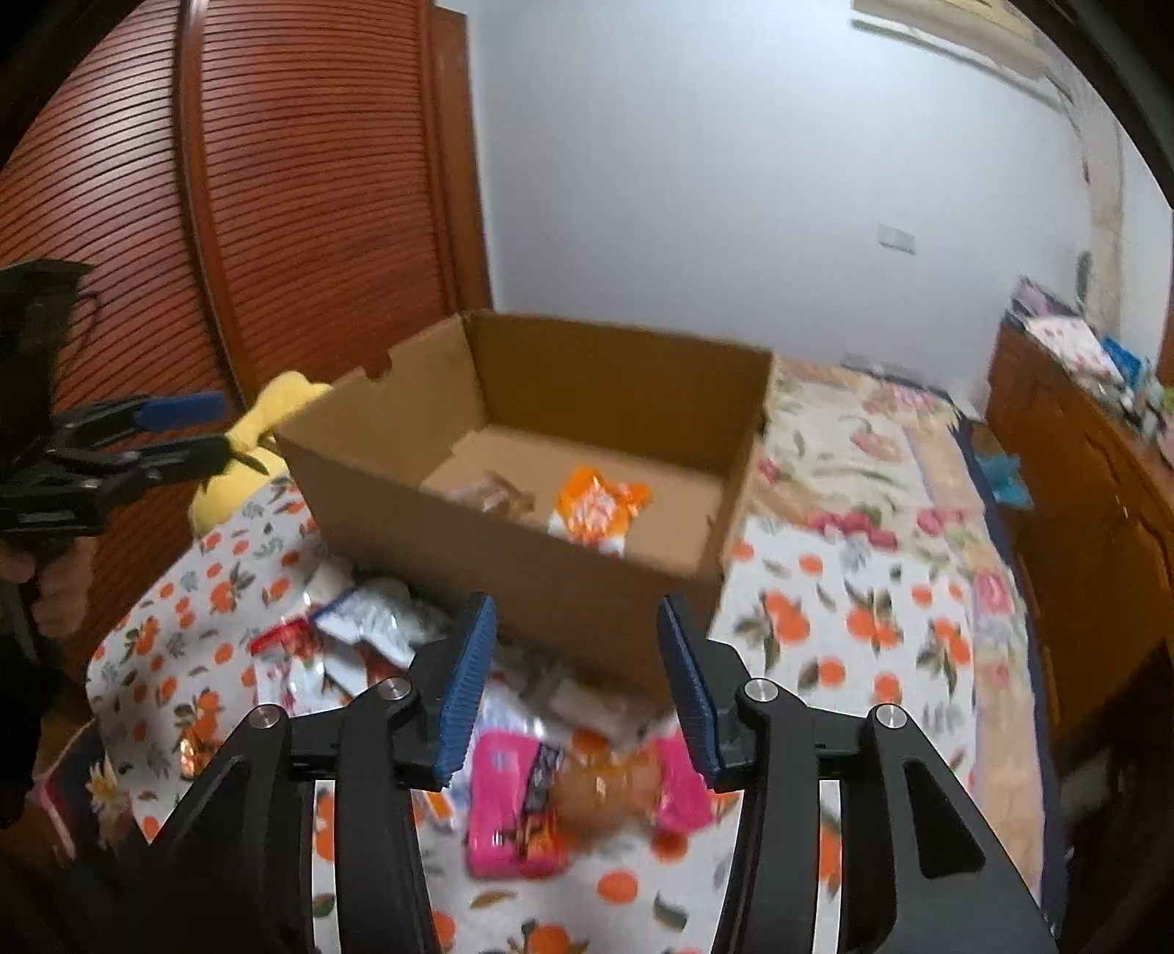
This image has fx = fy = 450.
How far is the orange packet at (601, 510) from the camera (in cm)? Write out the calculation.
Physical span ≈ 6.1 cm
Opposite edges: (558, 496), (632, 521)
Span in the image = √((632 − 558)² + (521 − 496)²) = 78 px
Depth = focal length × physical span / span in the image = 450 × 6.1 / 78 = 35.2 cm
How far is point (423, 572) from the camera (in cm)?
26.1
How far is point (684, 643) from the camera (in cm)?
9.0
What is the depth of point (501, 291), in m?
2.253
